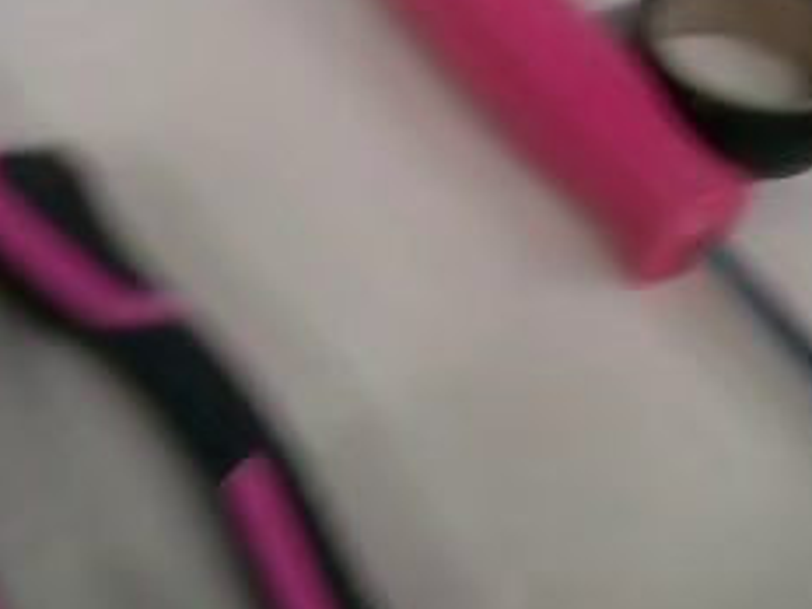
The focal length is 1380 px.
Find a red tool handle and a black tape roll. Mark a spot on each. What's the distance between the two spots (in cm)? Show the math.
Red tool handle: at (509, 29), depth ≈ 21.7 cm
Black tape roll: at (775, 12), depth ≈ 23.0 cm
Difference across the image ≈ 4.8 cm
Depth difference = 23.0 - 21.7 = 1.3 cm
Distance = sqrt(difference across the image^2 + depth difference^2) = sqrt(4.8^2 + 1.3^2) = 5.0 cm
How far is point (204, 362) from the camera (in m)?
0.17
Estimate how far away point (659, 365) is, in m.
0.19
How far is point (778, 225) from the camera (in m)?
0.20
